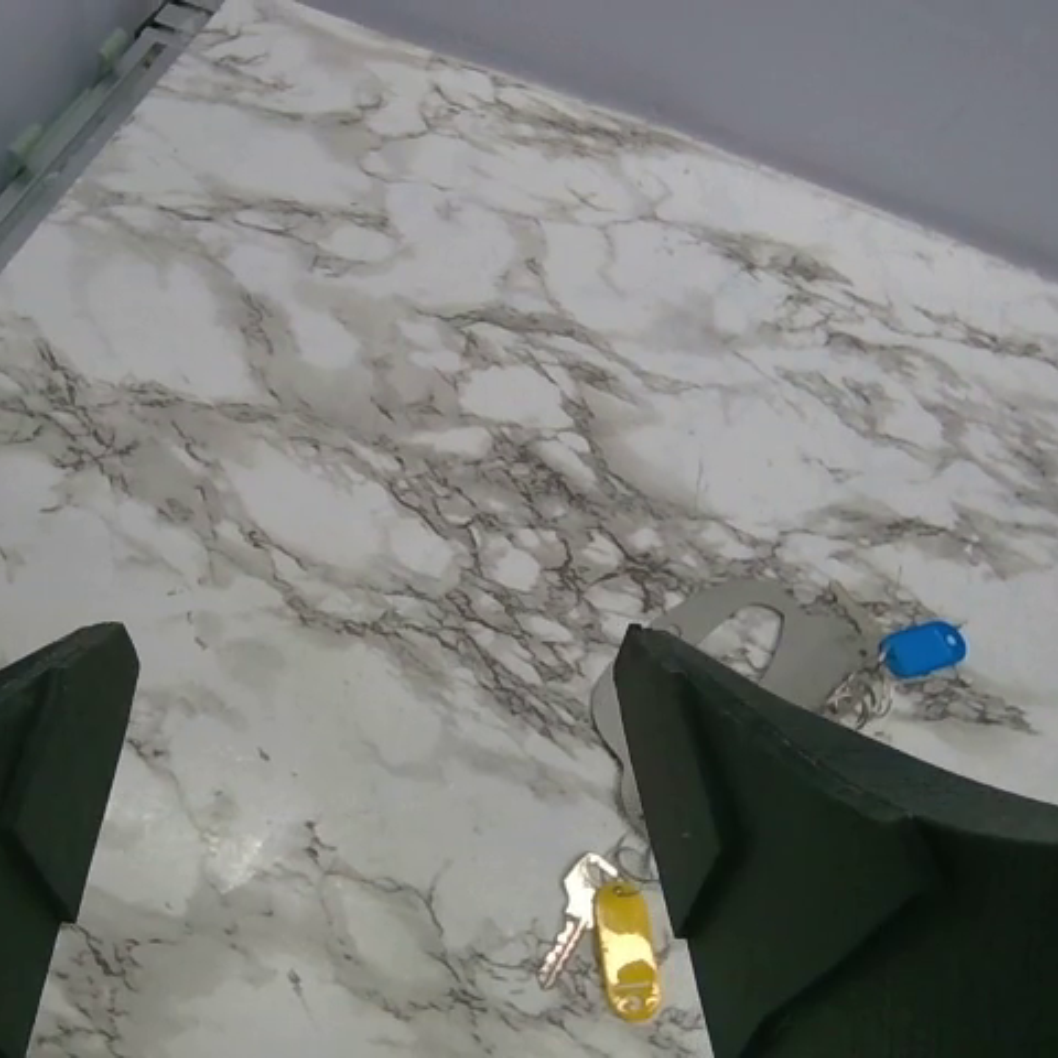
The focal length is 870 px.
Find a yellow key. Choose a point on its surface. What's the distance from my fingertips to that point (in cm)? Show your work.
Where the fingertips would meet: at (373, 649), depth: about 14.9 cm
Yellow key: at (622, 924), depth: about 33.3 cm
Forward = object depth - fingertip depth = 33.3 - 14.9 = 18.4 cm
Right of the fingertips: about 8.8 cm
Down from the fingertips: about 13.0 cm
Straight-line distance = sqrt(forward^2 + right^2 + down^2) = sqrt(18.4^2 + 8.8^2 + 13.0^2) = 24.2 cm
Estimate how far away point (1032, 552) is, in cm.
45.2
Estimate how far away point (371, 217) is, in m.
0.490
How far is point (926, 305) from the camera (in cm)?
52.8
